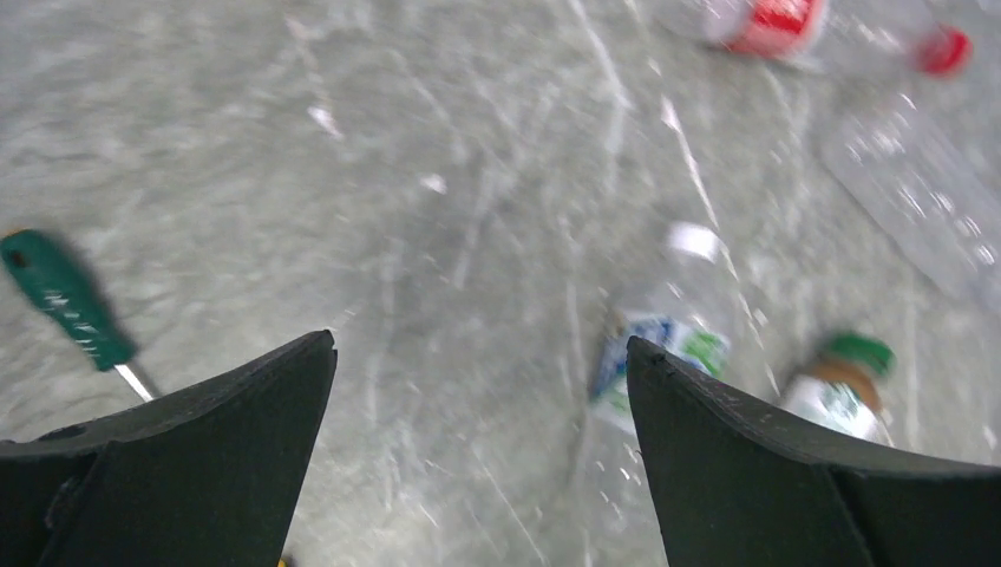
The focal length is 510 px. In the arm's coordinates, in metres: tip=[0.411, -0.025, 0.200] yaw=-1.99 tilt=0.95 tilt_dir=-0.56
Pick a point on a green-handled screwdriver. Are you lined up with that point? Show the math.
Green-handled screwdriver: pixel (53, 282)
Spot straight below the gripper: (436, 328)
Error right in the image ≈ -0.205 m
Error up in the image ≈ 0.023 m
Image right, in the arm's axes = (cos(yaw), sin(yaw)) = (cos(-1.99), sin(-1.99)) = (-0.407, -0.913)
Image up, in the arm's axes = (-sin(yaw), cos(yaw)) = (0.913, -0.407)
Move = error right × image right + error up × image up = -0.205 × (-0.407, -0.913) + 0.023 × (0.913, -0.407) = (0.104, 0.178) m
Goal = tip + move = (0.411, -0.025) + (0.104, 0.178) = (0.515, 0.153) m
Distance to move = √(0.104² + 0.178²) = 0.206 m
Lined up (within 0.02 m)? 0.206 ≥ 0.02, so no
